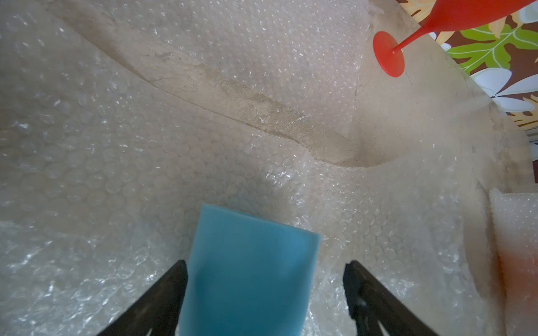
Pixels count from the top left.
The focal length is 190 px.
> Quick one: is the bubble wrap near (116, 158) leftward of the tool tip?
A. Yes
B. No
A
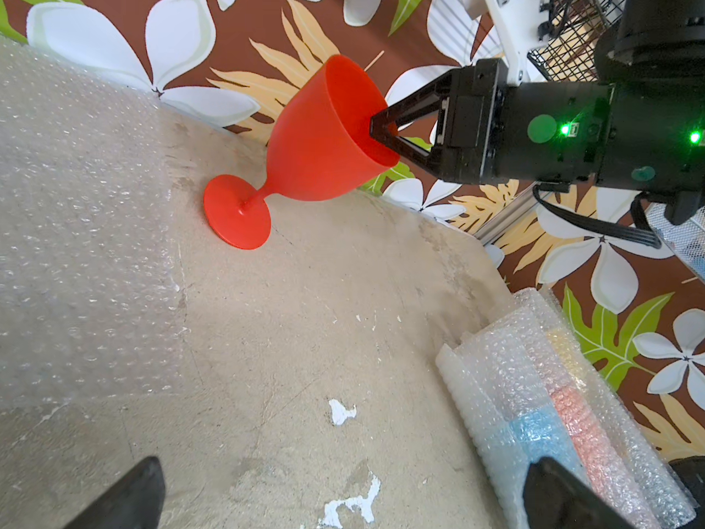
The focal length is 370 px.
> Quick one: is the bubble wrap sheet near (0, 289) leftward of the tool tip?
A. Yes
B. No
A
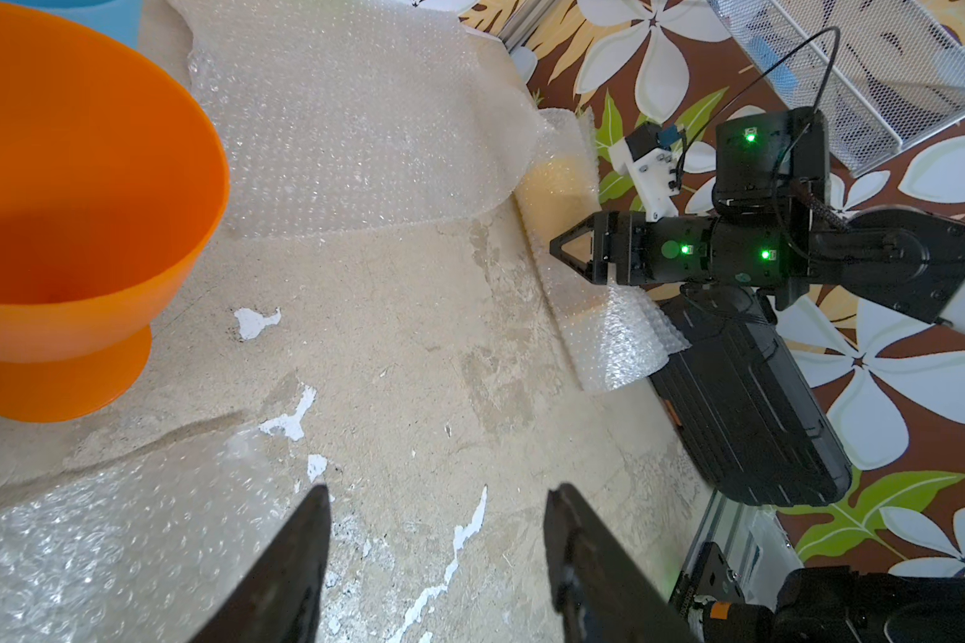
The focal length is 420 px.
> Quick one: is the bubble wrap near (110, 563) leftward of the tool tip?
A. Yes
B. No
A
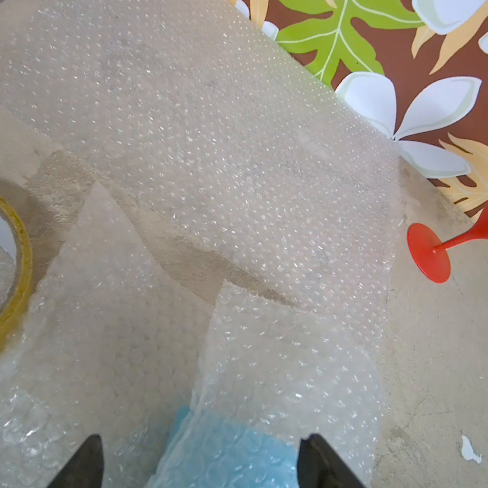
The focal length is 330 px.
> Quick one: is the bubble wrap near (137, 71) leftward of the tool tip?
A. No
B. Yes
B
